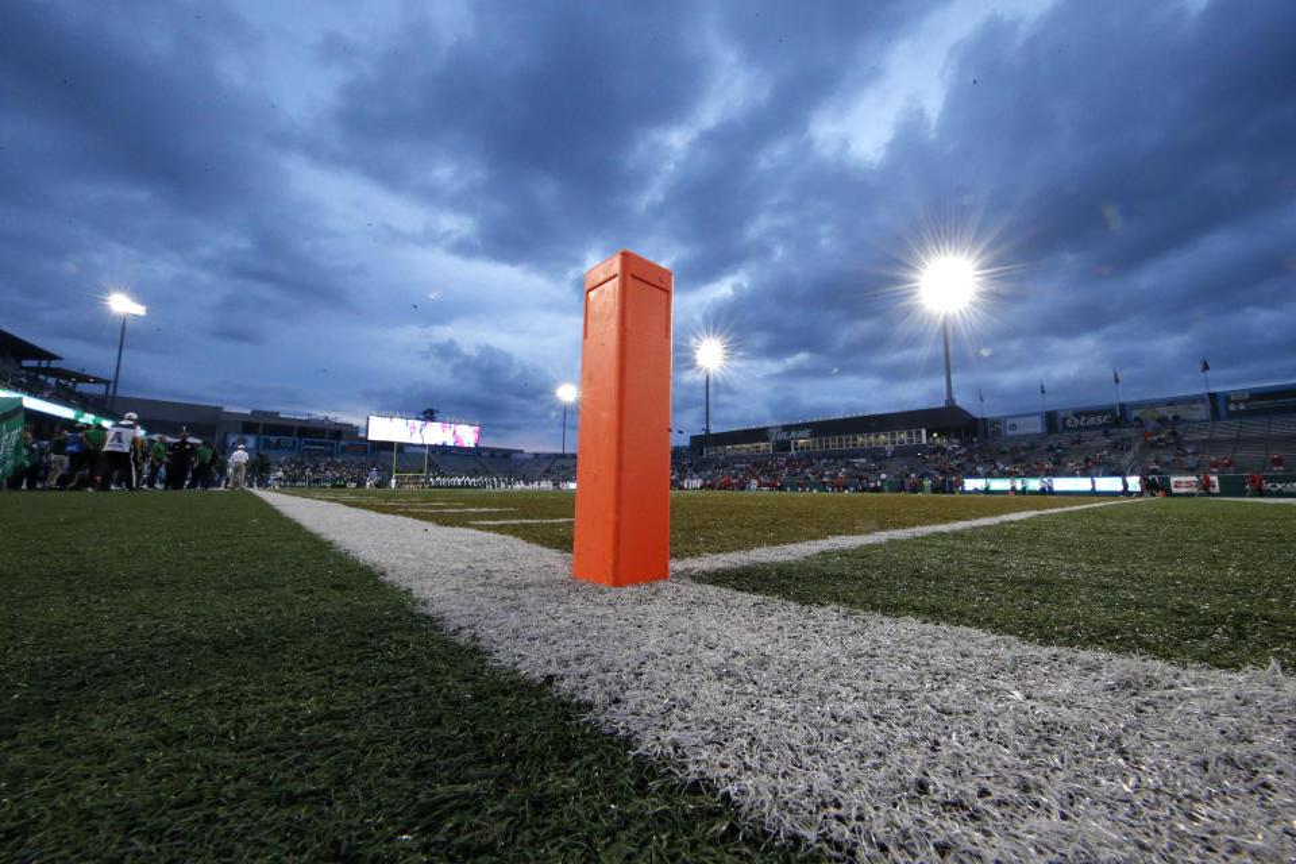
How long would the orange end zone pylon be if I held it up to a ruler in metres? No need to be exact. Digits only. 0.46
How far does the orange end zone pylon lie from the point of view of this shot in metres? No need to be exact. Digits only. 0.83
